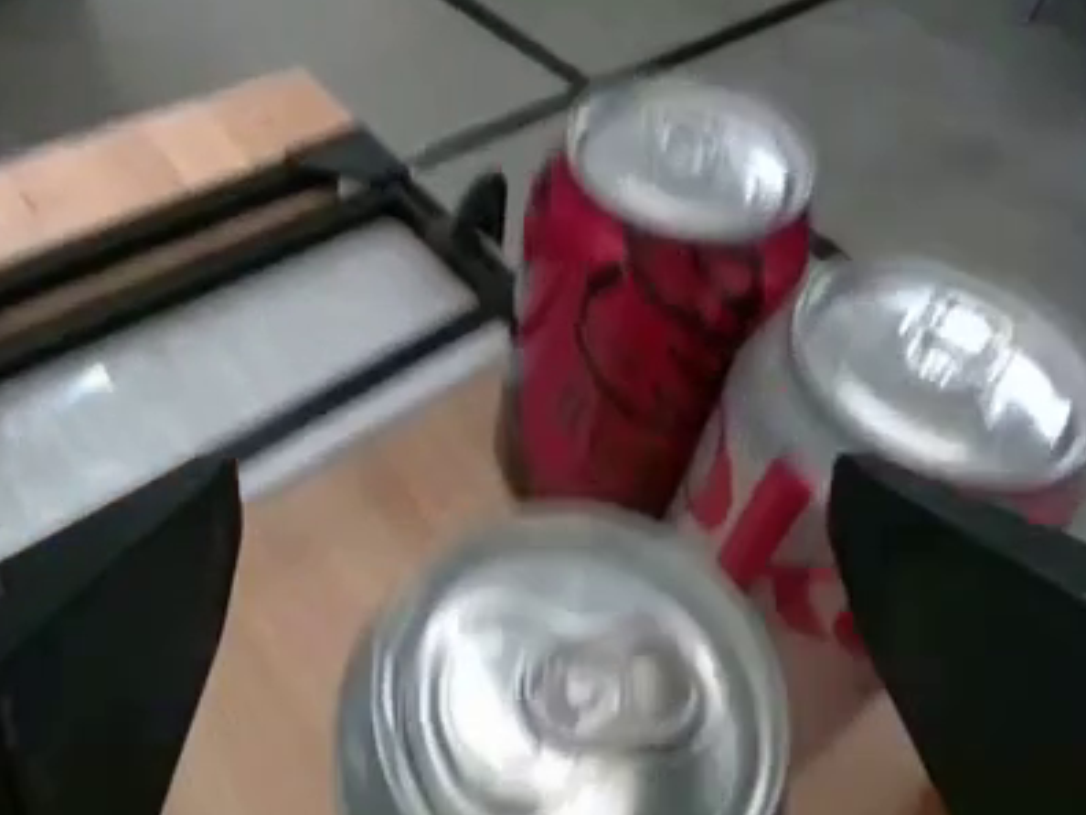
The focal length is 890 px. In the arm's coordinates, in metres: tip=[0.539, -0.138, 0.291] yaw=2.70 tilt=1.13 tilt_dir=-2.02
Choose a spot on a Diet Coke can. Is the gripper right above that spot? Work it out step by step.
Diet Coke can: at (917, 369)
Spot straight below the gripper: (527, 607)
Offset right in the image ≈ 0.073 m
Offset up in the image ≈ 0.047 m
Image right, in the arm's axes = (cos(yaw), sin(yaw)) = (cos(2.70), sin(2.70)) = (-0.904, 0.427)
Image up, in the arm's axes = (-sin(yaw), cos(yaw)) = (-0.427, -0.904)
Move = offset right × image right + offset up × image up = 0.073 × (-0.904, 0.427) + 0.047 × (-0.427, -0.904) = (-0.086, -0.011) m
New position = tip + move = (0.539, -0.138) + (-0.086, -0.011) = (0.453, -0.149) m
Distance to move = √((-0.086)² + (-0.011)²) = 0.087 m
Lined up (within 0.02 m)? 0.087 ≥ 0.02, so no
